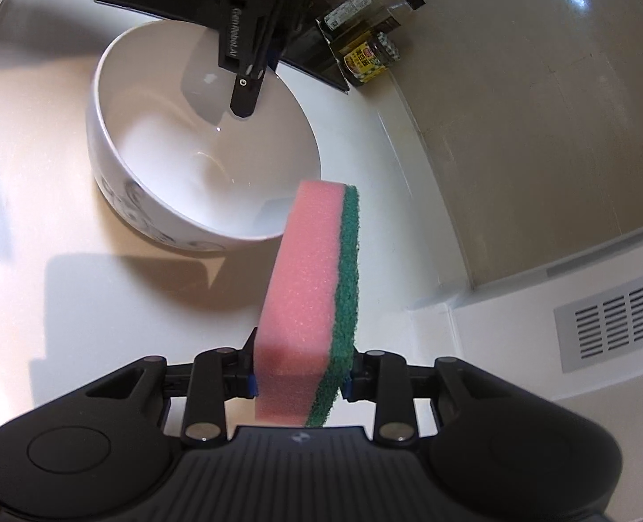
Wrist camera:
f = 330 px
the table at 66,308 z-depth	5.6 inches
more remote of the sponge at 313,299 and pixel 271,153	pixel 271,153
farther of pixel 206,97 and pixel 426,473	pixel 206,97
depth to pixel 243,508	1.5 inches
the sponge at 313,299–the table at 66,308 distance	5.6 inches
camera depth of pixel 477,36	16.9 inches
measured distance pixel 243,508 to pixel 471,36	25.5 inches
